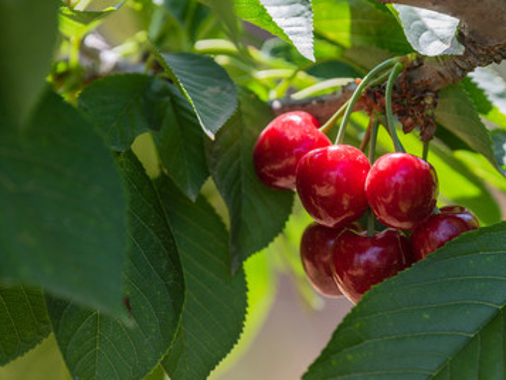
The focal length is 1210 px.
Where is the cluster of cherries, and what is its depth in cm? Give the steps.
Location: (350, 200)
Edges: (257, 141), (427, 254)
Apparent size = sqrt((427 - 257)^2 + (254 - 141)^2) = 204 px
Physical size: about 5.9 cm
Depth = focal length * physical size / apparent size = 1210 * 5.9 / 204 = 35.0 cm
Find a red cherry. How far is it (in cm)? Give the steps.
Location: (333, 185)
Edges: (333, 145), (333, 226)
Apparent size = 226 - 145 = 81 px
Physical size: about 2.3 cm
Depth = focal length * physical size / apparent size = 1210 * 2.3 / 81 = 34.4 cm
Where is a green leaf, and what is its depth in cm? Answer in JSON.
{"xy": [146, 304], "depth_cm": 32.4}
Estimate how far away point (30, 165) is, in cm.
25.6
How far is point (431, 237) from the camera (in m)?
0.341
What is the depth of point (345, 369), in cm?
31.4
